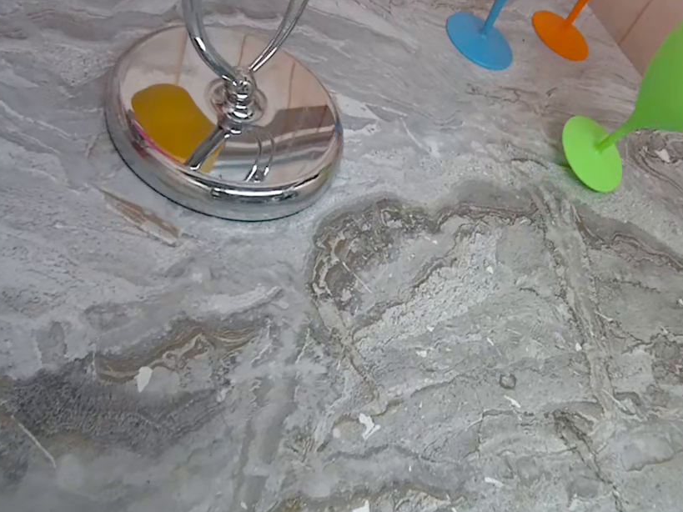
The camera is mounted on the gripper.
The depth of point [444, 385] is 0.35 meters.
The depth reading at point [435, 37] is 0.55 meters.
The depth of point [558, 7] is 0.67 meters.
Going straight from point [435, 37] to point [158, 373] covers 0.40 meters.
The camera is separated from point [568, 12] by 0.67 meters.
